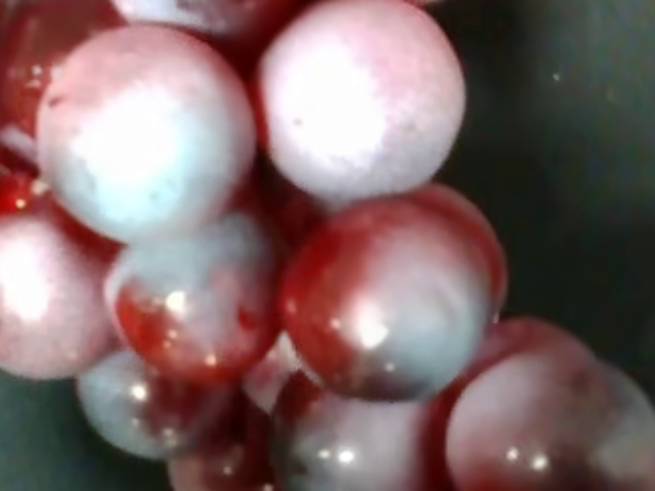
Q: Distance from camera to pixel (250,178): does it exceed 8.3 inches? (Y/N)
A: N
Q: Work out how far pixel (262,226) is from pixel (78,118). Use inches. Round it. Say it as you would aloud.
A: One inch
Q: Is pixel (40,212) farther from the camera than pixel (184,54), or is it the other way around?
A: Pixel (40,212)
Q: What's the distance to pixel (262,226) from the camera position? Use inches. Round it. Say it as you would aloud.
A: Five inches
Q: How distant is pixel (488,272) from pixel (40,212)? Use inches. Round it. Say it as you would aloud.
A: Two inches
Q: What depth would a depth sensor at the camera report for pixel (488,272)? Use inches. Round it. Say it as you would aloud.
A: Five inches
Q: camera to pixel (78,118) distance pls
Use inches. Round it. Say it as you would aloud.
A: Four inches
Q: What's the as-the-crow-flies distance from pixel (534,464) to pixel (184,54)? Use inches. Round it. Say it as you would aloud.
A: Two inches
